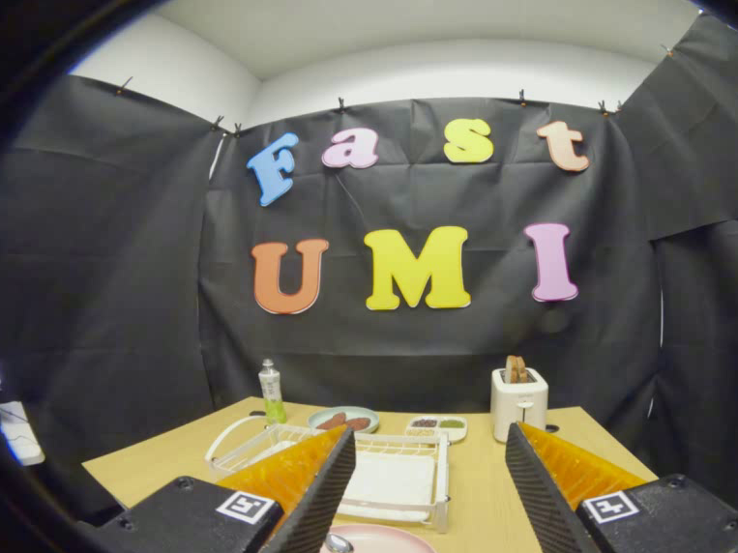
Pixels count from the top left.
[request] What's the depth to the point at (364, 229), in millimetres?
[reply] 1091 millimetres.
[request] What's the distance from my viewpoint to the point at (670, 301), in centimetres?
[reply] 68.1 centimetres.
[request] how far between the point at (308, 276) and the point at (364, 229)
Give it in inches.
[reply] 10.6 inches.
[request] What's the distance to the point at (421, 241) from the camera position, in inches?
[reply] 41.0 inches.
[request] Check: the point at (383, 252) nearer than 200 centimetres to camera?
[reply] Yes.
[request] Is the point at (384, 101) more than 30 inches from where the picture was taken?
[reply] Yes.
